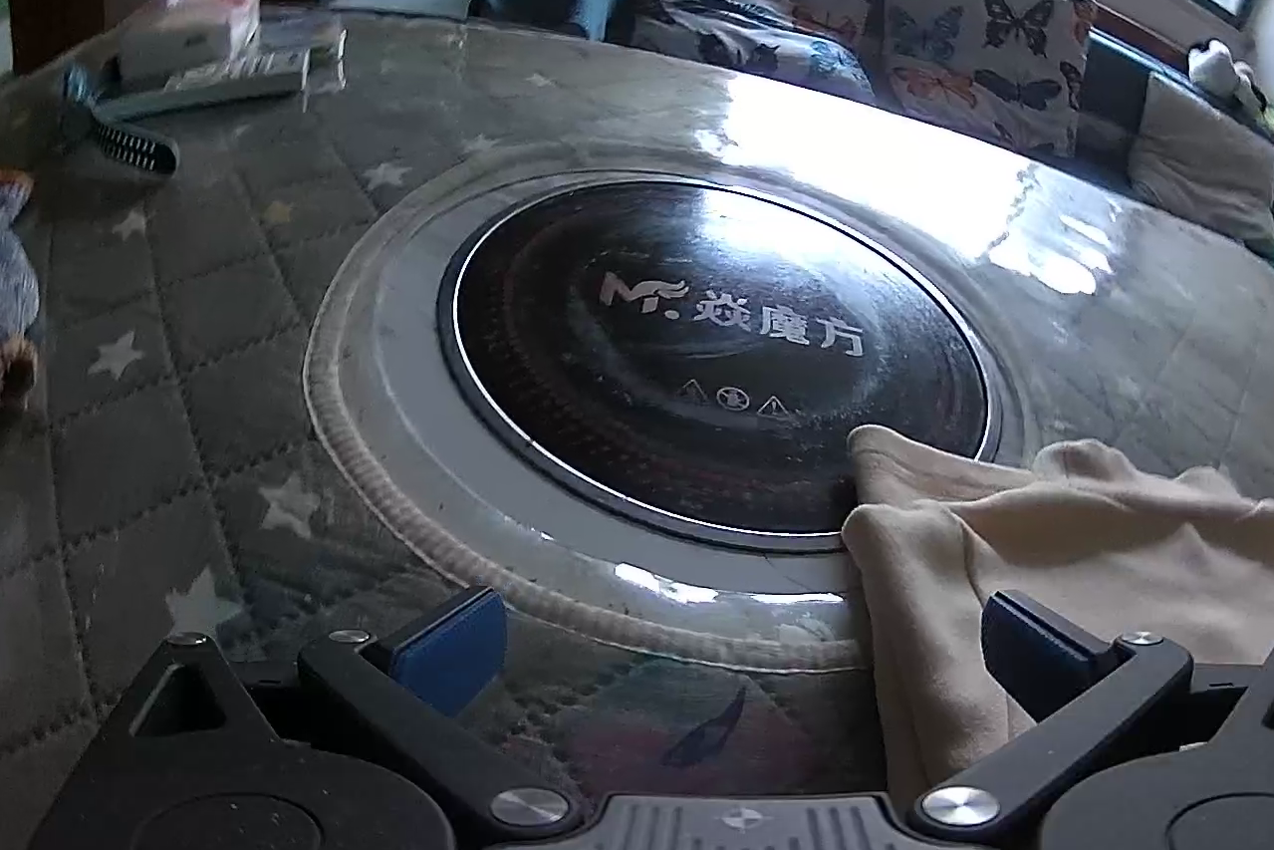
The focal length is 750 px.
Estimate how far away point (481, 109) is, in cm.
38.6
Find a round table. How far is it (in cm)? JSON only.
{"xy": [194, 353], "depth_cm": 20.3}
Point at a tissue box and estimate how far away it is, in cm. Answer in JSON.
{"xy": [194, 24], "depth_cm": 31.6}
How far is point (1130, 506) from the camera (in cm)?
24.4
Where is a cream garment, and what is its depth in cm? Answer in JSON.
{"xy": [1091, 562], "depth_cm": 23.5}
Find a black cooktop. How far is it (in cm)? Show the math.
Position in the image: (712, 353)
Opposite edges: (453, 270), (954, 451)
Size in the image = sqrt((954 - 453)^2 + (451 - 270)^2) = 533 px
Actual size: about 20.8 cm
Distance from the camera = focal length * actual size / size in the image = 750 * 20.8 / 533 = 29.3 cm
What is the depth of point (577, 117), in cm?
40.4
